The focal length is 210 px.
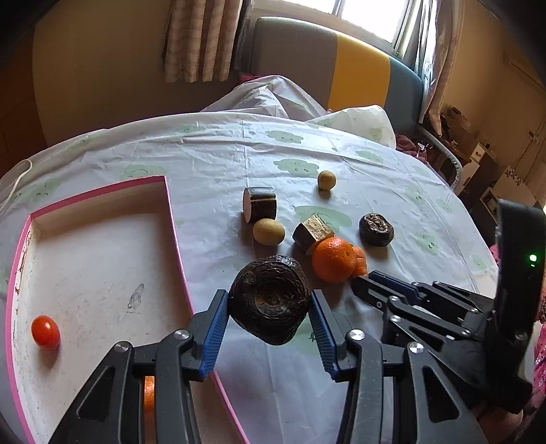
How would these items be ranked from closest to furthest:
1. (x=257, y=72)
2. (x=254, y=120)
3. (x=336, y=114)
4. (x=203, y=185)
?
1. (x=203, y=185)
2. (x=254, y=120)
3. (x=336, y=114)
4. (x=257, y=72)

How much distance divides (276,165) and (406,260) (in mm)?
213

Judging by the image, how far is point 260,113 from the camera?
1.556ft

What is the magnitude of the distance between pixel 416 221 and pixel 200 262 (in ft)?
1.03

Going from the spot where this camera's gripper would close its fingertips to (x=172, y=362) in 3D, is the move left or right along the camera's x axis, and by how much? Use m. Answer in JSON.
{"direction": "left", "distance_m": 0.034}

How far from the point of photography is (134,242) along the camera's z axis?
0.17 m

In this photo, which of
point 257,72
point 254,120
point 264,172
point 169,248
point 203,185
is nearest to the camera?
point 169,248

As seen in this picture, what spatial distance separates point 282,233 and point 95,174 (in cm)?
26.6

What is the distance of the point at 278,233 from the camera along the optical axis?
18.6 centimetres

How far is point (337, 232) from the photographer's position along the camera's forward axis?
22.4 centimetres

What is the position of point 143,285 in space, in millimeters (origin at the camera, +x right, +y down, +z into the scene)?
(-100, 38, 144)

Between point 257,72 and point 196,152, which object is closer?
point 196,152

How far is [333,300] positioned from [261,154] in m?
0.22

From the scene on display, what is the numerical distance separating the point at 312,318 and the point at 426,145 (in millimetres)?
1729

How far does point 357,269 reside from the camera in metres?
0.18

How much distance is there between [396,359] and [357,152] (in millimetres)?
396

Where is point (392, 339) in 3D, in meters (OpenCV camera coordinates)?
(0.073, 0.059, 0.097)

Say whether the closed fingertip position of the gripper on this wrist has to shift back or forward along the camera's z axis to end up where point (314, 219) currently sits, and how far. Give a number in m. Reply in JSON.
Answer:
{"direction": "forward", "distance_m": 0.057}

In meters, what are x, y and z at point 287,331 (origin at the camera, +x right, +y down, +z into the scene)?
(0.010, 0.049, 0.104)

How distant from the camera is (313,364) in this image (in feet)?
0.44

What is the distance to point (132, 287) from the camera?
140mm

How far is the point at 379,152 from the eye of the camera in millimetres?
402

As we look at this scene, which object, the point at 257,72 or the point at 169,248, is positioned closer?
the point at 169,248

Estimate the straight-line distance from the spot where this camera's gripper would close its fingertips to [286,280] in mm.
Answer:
24

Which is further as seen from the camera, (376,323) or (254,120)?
(254,120)

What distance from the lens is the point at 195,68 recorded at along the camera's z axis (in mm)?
647

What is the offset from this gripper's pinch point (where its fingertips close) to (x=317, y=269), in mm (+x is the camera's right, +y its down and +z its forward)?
(41, -8, 41)
